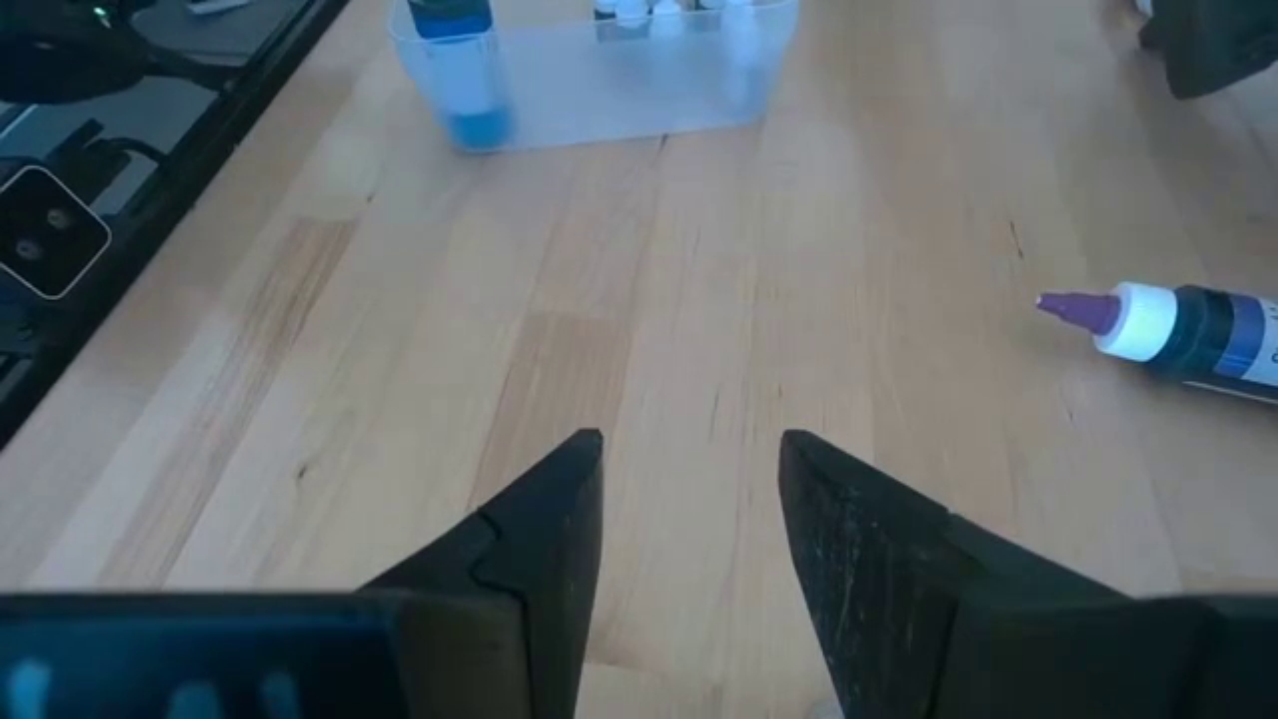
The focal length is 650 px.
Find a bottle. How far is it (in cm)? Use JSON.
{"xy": [1195, 330], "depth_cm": 22.0}
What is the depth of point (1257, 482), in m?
0.219
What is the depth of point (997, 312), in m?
0.263
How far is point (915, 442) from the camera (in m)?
0.233
